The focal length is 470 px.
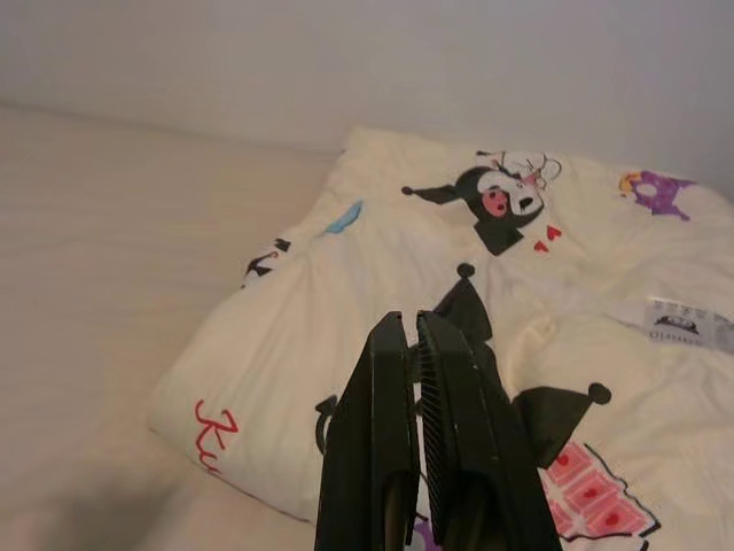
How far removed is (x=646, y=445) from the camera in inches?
13.59

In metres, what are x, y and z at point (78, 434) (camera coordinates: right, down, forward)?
(-0.266, 0.151, 0.431)

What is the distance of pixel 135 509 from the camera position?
379 millimetres

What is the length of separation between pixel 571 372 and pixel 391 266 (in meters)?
0.186

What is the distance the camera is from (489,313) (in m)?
0.431

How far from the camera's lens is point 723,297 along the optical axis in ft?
1.687

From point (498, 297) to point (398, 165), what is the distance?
14.67 inches

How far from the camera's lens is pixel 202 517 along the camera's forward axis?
37.6 cm

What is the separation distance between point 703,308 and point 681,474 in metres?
0.241

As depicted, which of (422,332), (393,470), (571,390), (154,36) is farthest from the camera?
(154,36)

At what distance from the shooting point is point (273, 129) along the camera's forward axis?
900 millimetres

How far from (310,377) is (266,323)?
0.067m

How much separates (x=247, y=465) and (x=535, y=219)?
51.0cm

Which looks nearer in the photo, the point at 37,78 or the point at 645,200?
the point at 645,200

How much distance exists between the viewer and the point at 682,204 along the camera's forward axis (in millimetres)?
671

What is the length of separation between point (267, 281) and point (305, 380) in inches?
4.61

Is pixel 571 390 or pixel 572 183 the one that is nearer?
pixel 571 390

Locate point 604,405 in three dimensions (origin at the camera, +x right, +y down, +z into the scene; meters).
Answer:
(0.192, 0.108, 0.370)

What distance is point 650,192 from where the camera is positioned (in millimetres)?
701

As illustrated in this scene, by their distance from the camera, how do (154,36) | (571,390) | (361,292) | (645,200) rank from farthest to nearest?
1. (154,36)
2. (645,200)
3. (361,292)
4. (571,390)

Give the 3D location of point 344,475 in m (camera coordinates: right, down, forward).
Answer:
(-0.003, 0.030, 0.067)

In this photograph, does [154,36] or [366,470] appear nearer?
[366,470]

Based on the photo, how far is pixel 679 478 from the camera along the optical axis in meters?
0.328
